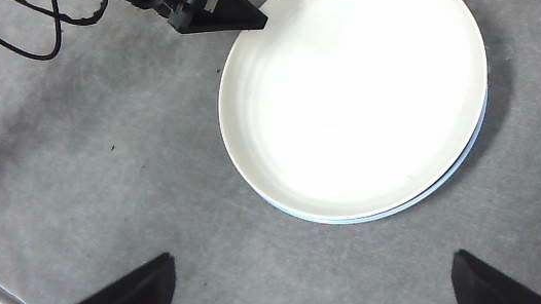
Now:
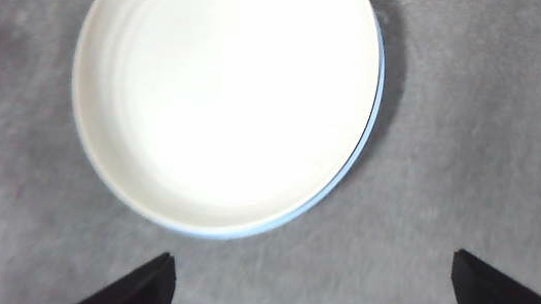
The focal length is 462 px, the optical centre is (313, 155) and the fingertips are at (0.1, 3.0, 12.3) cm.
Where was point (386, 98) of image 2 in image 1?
[482, 133]
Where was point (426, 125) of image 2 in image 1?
[515, 162]
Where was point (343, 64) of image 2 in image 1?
[447, 98]
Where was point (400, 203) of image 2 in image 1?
[482, 225]
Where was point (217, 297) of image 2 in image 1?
[302, 278]
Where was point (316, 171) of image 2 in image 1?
[408, 181]
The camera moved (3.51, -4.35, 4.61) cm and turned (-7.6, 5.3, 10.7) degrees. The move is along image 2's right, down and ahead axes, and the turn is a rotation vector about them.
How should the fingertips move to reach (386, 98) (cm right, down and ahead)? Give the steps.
Same point in image 1: (482, 133)
Lens distortion: small
Corrected for the turn = (482, 133) rotated by (7.6, -5.3, -10.7) degrees = (425, 46)
Parallax in y = 46 - 98 = -52 px
Pixels from centre = 46 - 155 = -109 px
Depth = (focal length * move down - pixels from centre * move ahead) / parallax = (462 * (-4.35) - (-109) * 4.61) / (-52) = (-2009.7 - (-502.49)) / (-52) = -1507.21 / (-52) = 29.0 cm
Right of the camera = (x - centre x) * depth / focal length = (386 - 313) * 29.0 / 462 = 4.6 cm
Down from the camera = (y - centre y) * depth / focal length = (98 - 155) * 29.0 / 462 = -3.6 cm
Offset = (right, down, depth) - fingertips = (4.6, -3.6, 29.0) - (0.1, 3.0, 12.3) = (4.5, -6.6, 16.7) cm
Between the fingers? no
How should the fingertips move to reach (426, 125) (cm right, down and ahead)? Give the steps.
Same point in image 1: (515, 162)
Lens distortion: small
Corrected for the turn = (515, 162) rotated by (7.6, -5.3, -10.7) degrees = (460, 69)
Parallax in y = 69 - 125 = -56 px
Pixels from centre = 69 - 155 = -86 px
Depth = (focal length * move down - pixels from centre * move ahead) / parallax = (462 * (-4.35) - (-86) * 4.61) / (-56) = (-2009.7 - (-396.46)) / (-56) = -1613.24 / (-56) = 28.8 cm
Right of the camera = (x - centre x) * depth / focal length = (426 - 313) * 28.8 / 462 = 7.0 cm
Down from the camera = (y - centre y) * depth / focal length = (125 - 155) * 28.8 / 462 = -1.9 cm
Offset = (right, down, depth) - fingertips = (7.0, -1.9, 28.8) - (0.1, 3.0, 12.3) = (6.9, -4.9, 16.5) cm
Between the fingers? no
